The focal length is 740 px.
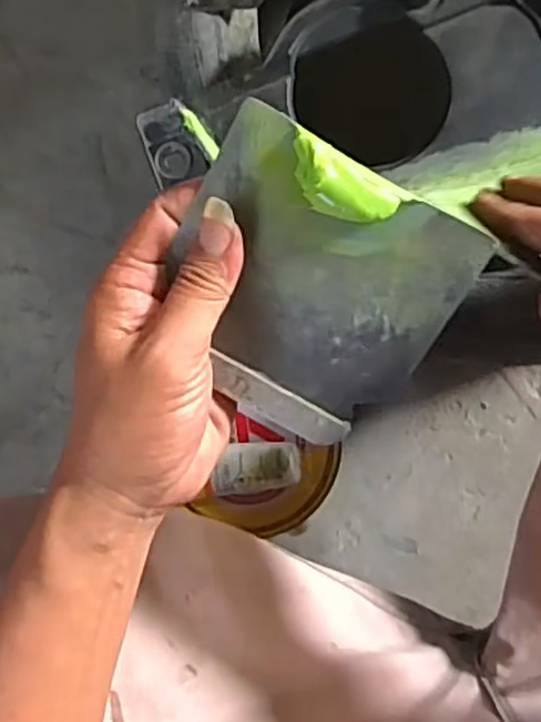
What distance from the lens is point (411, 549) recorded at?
0.749m

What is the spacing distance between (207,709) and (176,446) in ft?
0.600

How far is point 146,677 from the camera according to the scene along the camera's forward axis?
0.408m

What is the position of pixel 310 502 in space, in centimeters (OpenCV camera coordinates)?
(3.3, 11.0, 60.7)

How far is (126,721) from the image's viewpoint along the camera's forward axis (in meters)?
0.400

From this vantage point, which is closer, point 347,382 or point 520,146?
point 347,382

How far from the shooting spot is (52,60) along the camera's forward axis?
81.4 cm

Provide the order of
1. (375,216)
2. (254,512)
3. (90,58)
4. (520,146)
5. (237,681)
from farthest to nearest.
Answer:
(90,58), (254,512), (520,146), (237,681), (375,216)

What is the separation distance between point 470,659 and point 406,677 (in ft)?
0.162

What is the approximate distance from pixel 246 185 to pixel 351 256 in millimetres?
54

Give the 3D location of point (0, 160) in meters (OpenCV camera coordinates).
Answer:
(-0.303, -0.227, 0.827)

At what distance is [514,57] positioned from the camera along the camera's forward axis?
0.524 m

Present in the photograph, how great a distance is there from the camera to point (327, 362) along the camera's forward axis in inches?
13.03

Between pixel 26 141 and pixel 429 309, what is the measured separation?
658 millimetres

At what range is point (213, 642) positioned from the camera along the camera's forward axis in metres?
0.436

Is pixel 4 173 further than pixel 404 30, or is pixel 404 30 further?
pixel 4 173

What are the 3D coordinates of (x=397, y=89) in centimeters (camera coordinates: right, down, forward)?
(9.6, -20.5, 53.6)

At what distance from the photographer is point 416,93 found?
21.14 inches

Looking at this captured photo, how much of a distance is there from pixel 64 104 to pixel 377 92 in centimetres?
42.6

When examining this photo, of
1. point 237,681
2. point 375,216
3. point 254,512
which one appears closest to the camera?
point 375,216

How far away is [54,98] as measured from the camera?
0.815 meters

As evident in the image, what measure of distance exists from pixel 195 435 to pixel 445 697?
0.834 feet

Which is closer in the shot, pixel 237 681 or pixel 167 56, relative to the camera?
pixel 237 681
